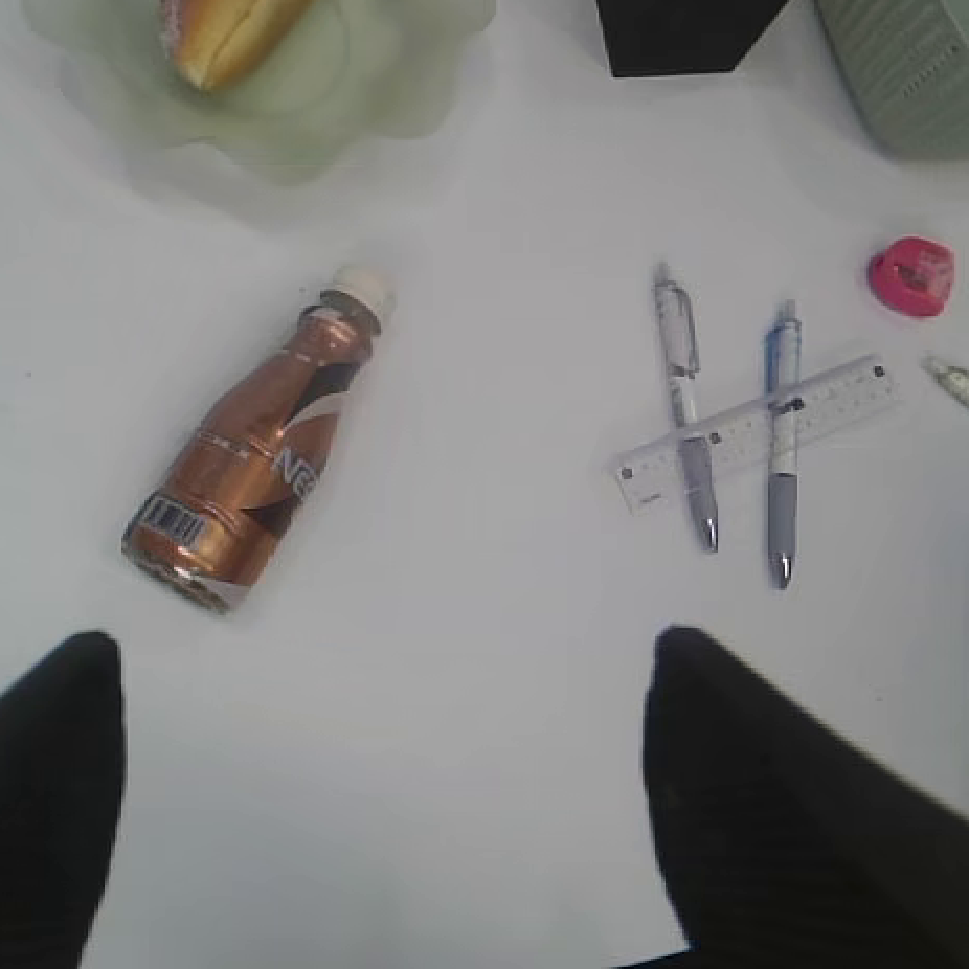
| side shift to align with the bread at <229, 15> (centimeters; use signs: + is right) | -7 |
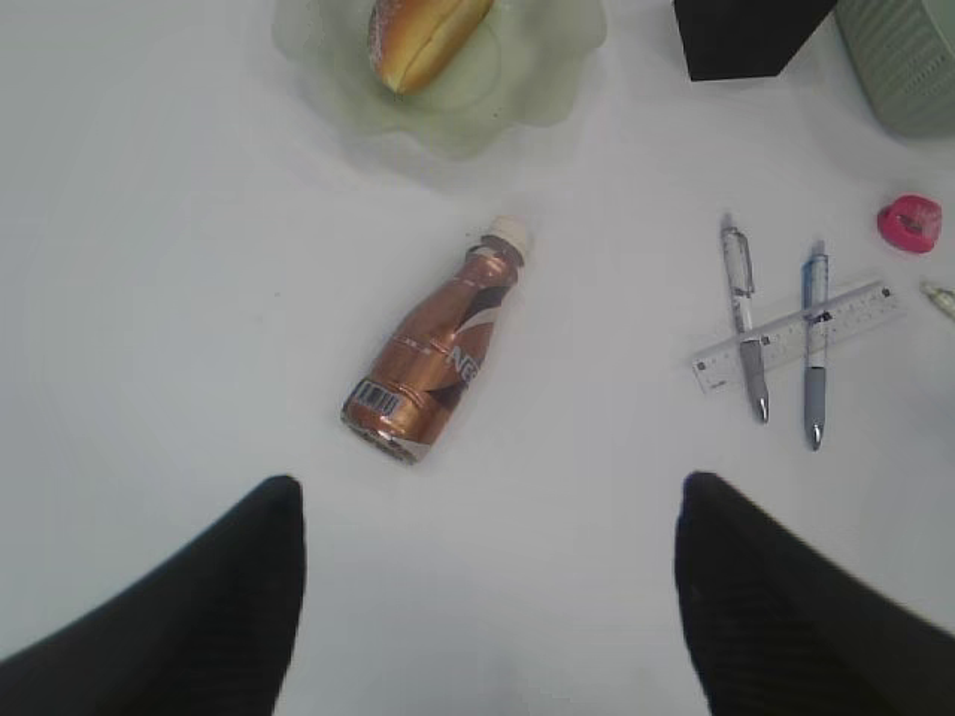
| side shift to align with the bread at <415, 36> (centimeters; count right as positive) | -5 |
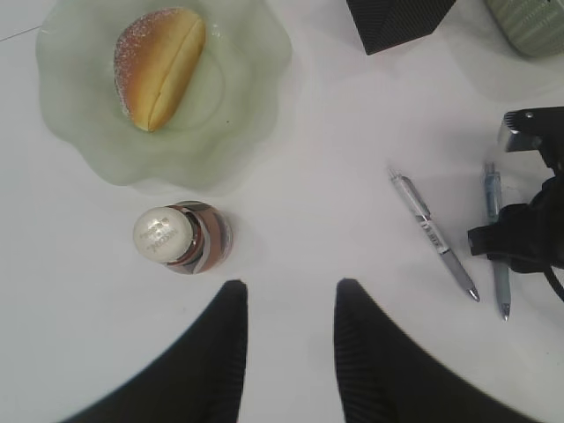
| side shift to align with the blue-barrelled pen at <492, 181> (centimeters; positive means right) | 20 |
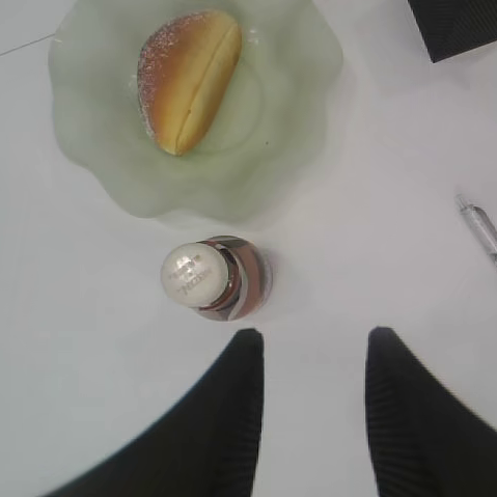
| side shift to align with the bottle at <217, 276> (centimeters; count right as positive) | -5 |
